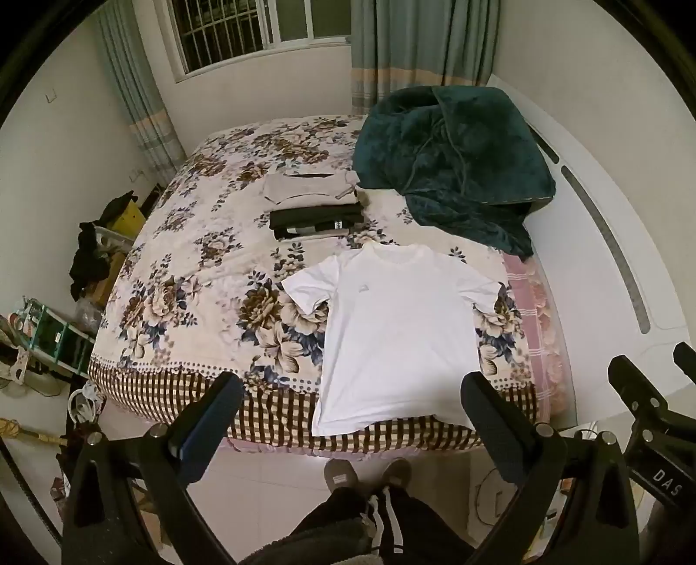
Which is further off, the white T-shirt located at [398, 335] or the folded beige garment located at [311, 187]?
the folded beige garment

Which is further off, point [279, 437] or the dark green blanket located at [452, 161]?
the dark green blanket located at [452, 161]

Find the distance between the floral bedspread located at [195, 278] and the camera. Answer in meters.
0.844m.

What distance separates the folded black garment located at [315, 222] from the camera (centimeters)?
It's roughly 84.2cm from the lens.

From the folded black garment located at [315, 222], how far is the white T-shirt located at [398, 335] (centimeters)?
About 44.0cm apart.

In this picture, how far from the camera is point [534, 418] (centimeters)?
Its depth is about 58.1cm.

